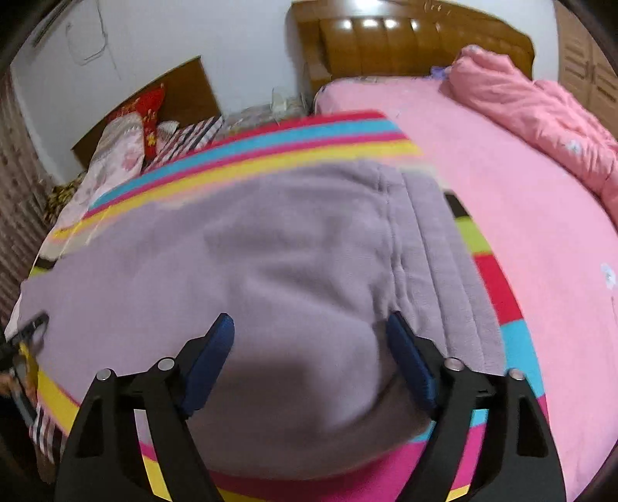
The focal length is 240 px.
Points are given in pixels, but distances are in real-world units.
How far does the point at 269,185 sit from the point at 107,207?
45.1cm

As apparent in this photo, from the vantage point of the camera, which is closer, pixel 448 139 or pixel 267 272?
pixel 267 272

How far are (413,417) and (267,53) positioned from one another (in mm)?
1549

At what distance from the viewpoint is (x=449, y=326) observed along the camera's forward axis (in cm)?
10.5

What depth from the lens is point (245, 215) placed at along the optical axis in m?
0.190

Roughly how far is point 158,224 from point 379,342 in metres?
0.232

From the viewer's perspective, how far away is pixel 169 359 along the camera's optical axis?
2.73 inches

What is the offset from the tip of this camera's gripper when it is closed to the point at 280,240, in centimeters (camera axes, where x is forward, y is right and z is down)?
(3.7, -2.1, -4.8)

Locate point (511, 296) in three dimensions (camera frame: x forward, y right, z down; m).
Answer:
(0.121, 0.140, 0.028)

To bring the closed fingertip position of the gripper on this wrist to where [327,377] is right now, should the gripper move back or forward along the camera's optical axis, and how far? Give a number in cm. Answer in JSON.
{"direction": "back", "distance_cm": 2.4}

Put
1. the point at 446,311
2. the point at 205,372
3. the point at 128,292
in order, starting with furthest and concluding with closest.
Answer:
the point at 128,292 → the point at 446,311 → the point at 205,372

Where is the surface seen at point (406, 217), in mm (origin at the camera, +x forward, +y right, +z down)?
(157, 68, -27)

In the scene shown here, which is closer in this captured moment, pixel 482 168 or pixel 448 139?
pixel 482 168

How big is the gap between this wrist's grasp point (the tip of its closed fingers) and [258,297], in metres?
0.035

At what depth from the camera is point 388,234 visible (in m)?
0.148

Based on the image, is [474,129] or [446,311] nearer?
[446,311]

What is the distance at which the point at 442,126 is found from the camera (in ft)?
1.583

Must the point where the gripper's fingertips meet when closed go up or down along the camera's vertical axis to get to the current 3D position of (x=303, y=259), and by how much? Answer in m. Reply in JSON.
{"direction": "up", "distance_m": 0.035}

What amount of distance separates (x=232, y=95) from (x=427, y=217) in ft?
4.916

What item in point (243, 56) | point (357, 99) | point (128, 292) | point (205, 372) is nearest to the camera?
point (205, 372)

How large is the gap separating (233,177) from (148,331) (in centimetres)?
22.1

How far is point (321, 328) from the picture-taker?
120mm

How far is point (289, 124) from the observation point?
0.392 meters

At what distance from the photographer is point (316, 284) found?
138mm

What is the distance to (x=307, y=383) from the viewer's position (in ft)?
0.345

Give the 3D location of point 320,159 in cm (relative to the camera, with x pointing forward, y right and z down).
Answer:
(27.8, 1.3, -11.9)

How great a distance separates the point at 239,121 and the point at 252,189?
114.1cm
